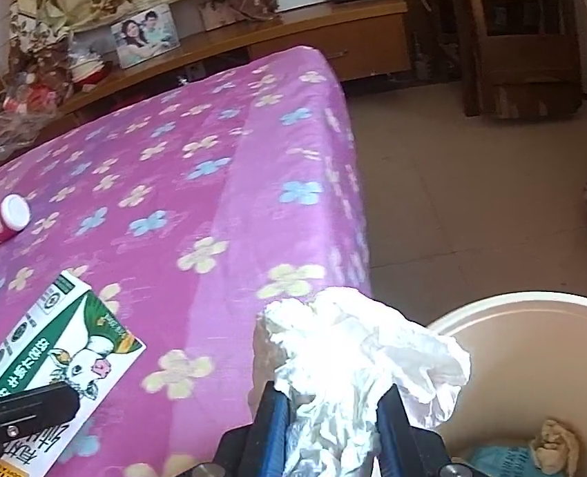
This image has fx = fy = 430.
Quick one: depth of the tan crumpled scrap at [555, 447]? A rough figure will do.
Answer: 331 mm
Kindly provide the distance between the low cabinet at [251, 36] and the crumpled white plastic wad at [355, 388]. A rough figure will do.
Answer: 1411 mm
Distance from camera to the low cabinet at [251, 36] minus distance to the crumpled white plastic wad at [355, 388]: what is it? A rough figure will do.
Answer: 1203 mm
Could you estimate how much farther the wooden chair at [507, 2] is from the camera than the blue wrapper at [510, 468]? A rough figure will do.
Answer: 737 mm
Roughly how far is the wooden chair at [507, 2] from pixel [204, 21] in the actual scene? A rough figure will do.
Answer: 1117 mm
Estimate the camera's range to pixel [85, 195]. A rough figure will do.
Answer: 484 mm
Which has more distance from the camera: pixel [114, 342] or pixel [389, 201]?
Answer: Pixel [389, 201]
